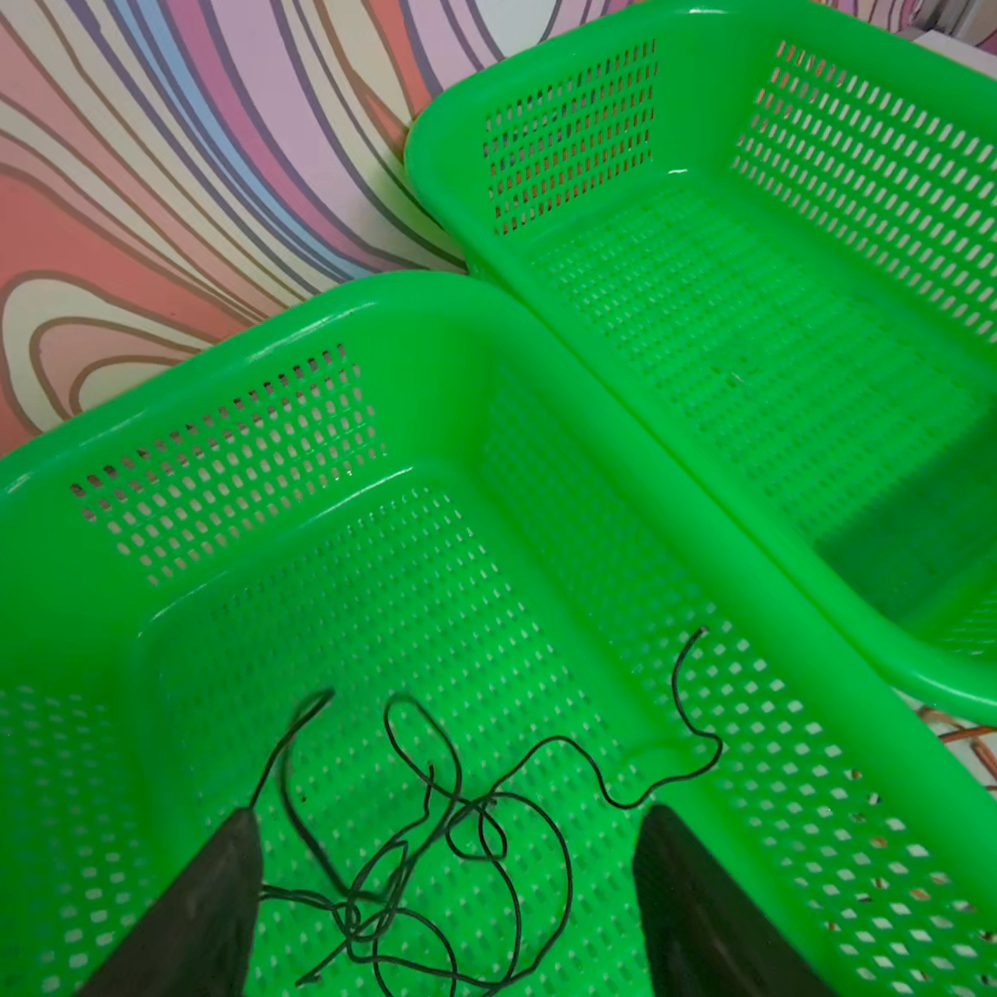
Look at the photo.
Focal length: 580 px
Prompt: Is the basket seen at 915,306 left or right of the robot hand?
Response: right

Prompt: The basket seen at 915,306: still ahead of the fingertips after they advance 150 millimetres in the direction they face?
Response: yep

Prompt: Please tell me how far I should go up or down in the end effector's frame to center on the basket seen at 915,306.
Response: up: 36 millimetres

